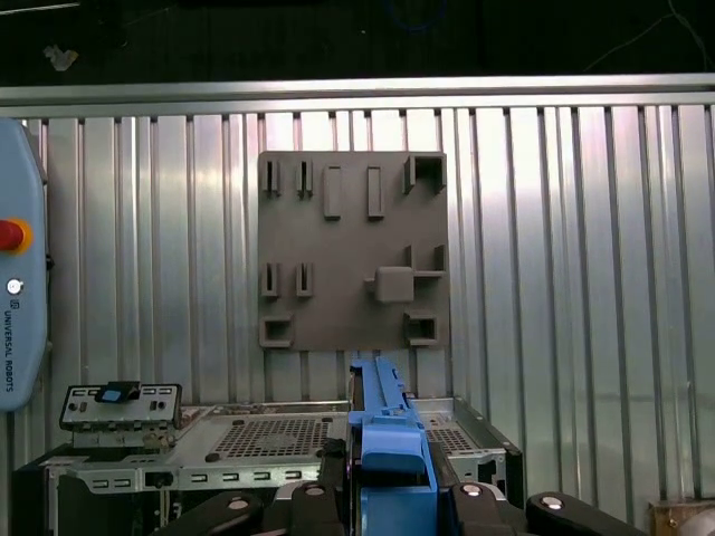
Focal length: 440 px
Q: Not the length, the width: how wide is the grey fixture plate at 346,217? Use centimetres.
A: 19.9
